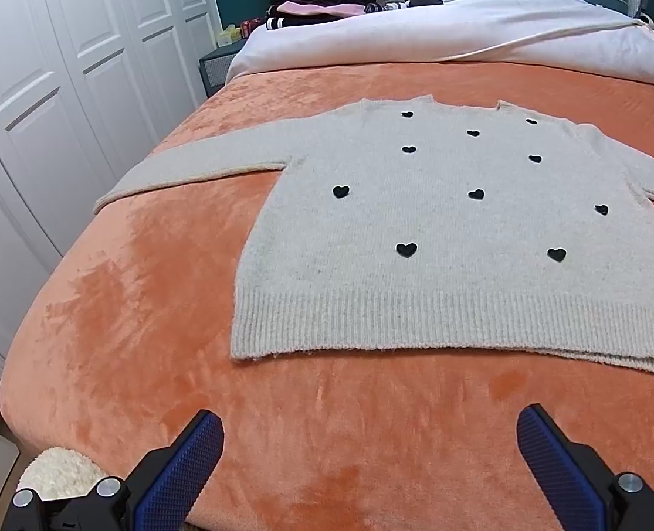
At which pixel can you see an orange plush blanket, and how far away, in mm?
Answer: [133, 333], 327 millimetres
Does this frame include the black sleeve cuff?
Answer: no
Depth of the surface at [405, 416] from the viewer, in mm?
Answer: 235
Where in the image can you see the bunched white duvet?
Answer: [457, 34]
